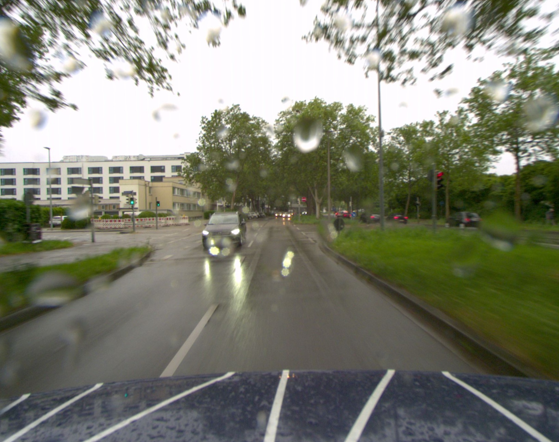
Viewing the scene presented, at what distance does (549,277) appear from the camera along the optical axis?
6.62 metres

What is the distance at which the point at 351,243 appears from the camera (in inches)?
435

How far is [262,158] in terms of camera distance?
46.9 metres

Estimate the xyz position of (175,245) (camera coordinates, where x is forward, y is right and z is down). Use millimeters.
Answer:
(17114, -5638, 1333)

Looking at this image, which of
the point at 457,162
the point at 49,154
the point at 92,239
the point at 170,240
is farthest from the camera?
the point at 49,154

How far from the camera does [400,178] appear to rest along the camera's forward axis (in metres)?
43.5

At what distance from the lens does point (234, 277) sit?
27.1 feet

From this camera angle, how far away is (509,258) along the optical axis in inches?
360

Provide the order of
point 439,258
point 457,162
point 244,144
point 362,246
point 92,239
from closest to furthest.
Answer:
1. point 439,258
2. point 362,246
3. point 92,239
4. point 457,162
5. point 244,144

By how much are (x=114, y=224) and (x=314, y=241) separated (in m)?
25.7

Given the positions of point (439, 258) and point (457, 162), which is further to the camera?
point (457, 162)

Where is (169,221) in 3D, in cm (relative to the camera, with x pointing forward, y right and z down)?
(3624, -1265, 2)

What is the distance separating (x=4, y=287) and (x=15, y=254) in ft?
27.2

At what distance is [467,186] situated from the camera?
36.3m

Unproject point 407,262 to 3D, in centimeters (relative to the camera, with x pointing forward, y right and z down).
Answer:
(824, 342, 110)

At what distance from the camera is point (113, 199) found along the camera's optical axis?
78.4 m

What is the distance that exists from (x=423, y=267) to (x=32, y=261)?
13.4m

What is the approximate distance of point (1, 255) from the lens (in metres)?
12.5

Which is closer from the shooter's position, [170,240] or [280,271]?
[280,271]

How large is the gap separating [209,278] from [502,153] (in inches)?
1134

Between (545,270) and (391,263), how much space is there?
3473mm

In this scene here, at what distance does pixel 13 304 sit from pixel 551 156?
31.7 meters

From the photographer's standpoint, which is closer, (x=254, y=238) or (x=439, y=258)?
(x=439, y=258)
